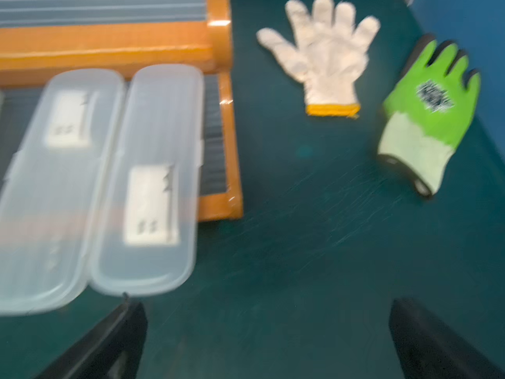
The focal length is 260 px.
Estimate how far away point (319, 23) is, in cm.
40.2
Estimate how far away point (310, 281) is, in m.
0.244
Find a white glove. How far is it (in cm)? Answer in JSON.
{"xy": [326, 61], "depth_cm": 36.5}
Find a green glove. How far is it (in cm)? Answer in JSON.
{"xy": [431, 104], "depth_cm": 32.5}
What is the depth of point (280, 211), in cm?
27.2
